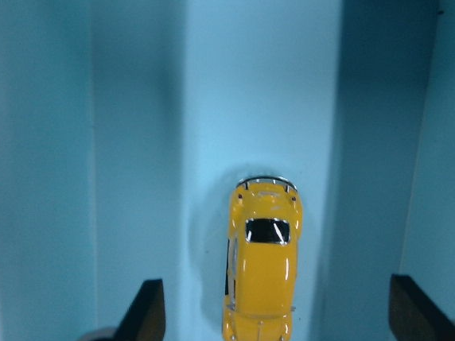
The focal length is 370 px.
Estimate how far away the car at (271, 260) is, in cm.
23.6
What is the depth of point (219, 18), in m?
0.23
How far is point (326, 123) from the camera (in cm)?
24.5
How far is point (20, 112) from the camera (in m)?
0.17
